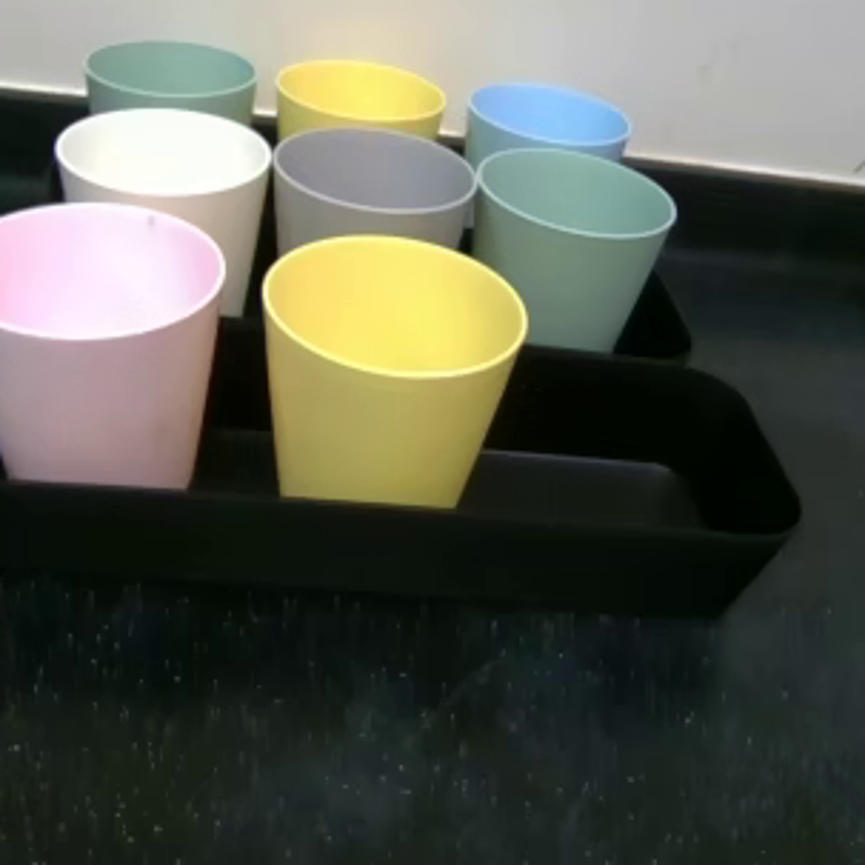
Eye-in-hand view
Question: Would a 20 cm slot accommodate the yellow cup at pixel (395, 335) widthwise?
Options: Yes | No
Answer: Yes

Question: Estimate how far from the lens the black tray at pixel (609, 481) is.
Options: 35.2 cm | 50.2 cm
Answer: 35.2 cm

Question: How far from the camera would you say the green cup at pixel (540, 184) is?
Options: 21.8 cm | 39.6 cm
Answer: 39.6 cm

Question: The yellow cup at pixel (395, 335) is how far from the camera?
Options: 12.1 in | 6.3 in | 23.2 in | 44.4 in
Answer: 12.1 in

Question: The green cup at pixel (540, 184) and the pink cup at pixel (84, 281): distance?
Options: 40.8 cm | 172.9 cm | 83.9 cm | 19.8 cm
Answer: 19.8 cm

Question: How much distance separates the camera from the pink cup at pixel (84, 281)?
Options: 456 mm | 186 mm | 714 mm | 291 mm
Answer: 291 mm

